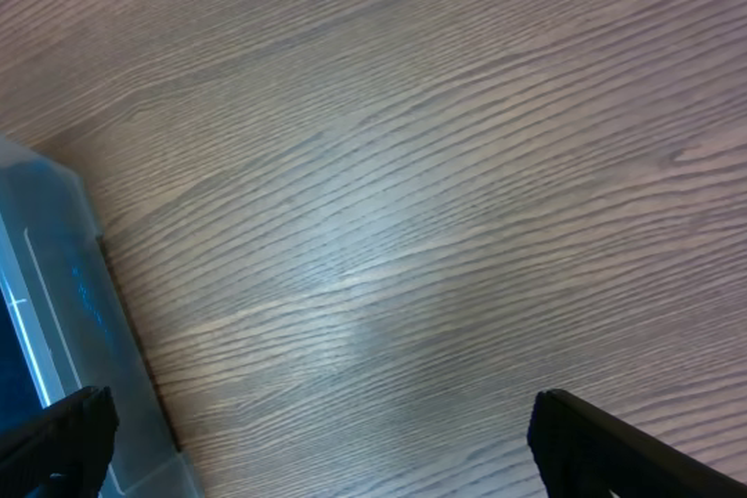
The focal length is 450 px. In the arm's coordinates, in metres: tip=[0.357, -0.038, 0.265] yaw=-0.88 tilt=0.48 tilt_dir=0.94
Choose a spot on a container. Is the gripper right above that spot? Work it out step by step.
Container: at (39, 227)
Spot straight below the gripper: (367, 303)
Offset right in the picture ≈ -0.231 m
Offset up in the picture ≈ 0.058 m
Picture right, in the arm's axes = (cos(yaw), sin(yaw)) = (cos(-0.88), sin(-0.88)) = (0.637, -0.771)
Picture up, in the arm's axes = (-sin(yaw), cos(yaw)) = (0.771, 0.637)
Move = offset right × picture right + offset up × picture up = -0.231 × (0.637, -0.771) + 0.058 × (0.771, 0.637) = (-0.102, 0.215) m
Target = tip + move = (0.357, -0.038) + (-0.102, 0.215) = (0.255, 0.177) m
Distance to move = √((-0.102)² + 0.215²) = 0.238 m
Lined up (within 0.02 m)? 0.238 ≥ 0.02, so no
